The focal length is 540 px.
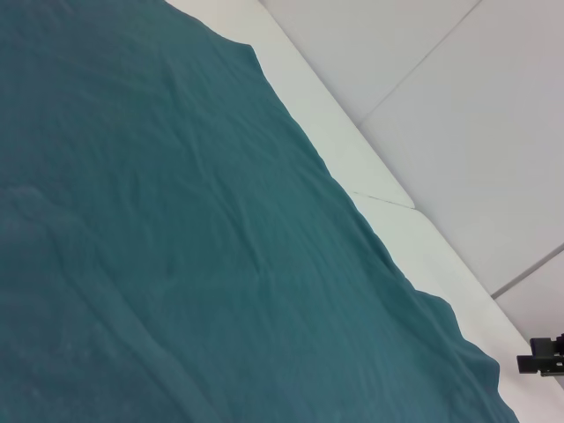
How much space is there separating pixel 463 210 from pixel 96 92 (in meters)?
0.61

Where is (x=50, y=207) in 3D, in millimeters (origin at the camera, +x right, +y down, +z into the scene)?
(-122, -4, 293)

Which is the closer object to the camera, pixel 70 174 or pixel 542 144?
pixel 70 174

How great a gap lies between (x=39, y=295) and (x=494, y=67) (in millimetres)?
771

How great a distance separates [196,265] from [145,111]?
16.6 cm

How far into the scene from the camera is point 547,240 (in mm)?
764

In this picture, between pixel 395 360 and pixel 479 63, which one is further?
pixel 479 63

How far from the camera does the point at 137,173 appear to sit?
0.38 metres

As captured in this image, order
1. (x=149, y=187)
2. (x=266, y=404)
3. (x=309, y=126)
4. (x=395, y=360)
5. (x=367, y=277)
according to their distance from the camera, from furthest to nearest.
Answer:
(x=309, y=126)
(x=367, y=277)
(x=395, y=360)
(x=149, y=187)
(x=266, y=404)

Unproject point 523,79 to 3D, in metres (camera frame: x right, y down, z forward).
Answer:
(0.365, -0.200, 0.799)

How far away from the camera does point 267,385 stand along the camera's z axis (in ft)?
1.05

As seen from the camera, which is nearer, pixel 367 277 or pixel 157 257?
pixel 157 257

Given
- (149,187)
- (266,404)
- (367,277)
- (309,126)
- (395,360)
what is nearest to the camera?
(266,404)

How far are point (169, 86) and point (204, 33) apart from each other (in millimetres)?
207

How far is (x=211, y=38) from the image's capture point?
698 millimetres

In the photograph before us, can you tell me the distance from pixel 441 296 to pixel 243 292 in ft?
1.20

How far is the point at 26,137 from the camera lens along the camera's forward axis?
326mm

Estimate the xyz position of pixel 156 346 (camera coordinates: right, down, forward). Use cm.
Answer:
(-6.2, 6.8, 27.8)

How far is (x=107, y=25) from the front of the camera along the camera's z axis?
0.51 m

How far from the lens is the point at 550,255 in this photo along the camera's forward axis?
0.76m

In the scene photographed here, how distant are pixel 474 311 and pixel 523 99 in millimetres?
330

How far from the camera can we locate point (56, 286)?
0.26 m

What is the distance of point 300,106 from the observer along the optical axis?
79.7 cm
